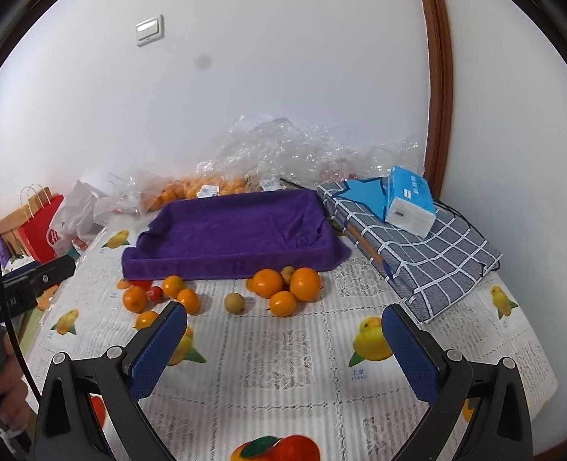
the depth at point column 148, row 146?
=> Roughly 0.570 metres
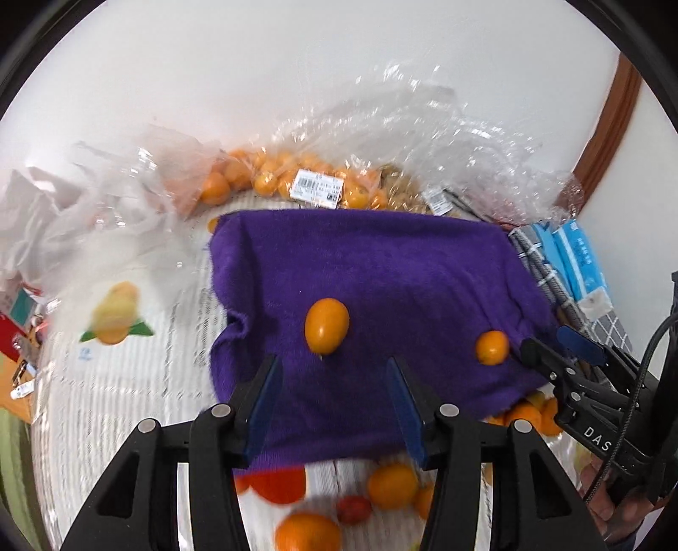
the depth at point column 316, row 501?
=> Roughly 0.137 metres
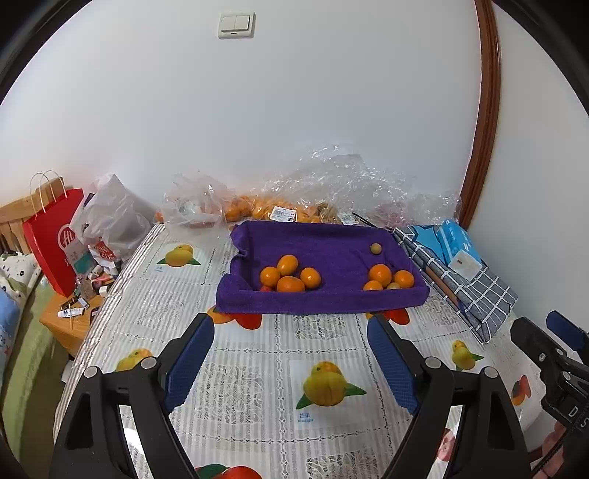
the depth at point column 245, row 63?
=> Roughly 0.400 metres
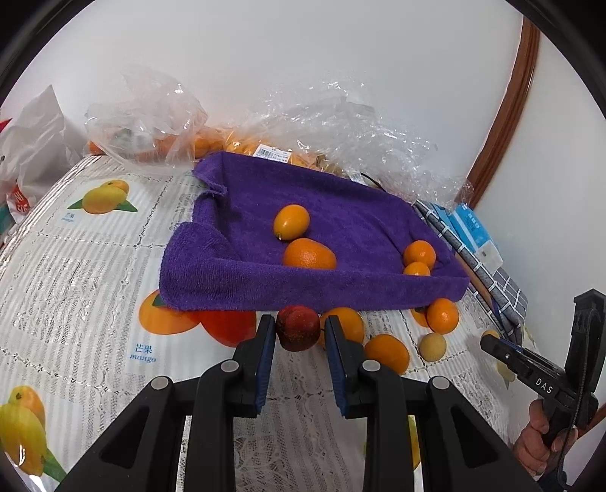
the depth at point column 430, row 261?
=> Roughly 0.250 metres
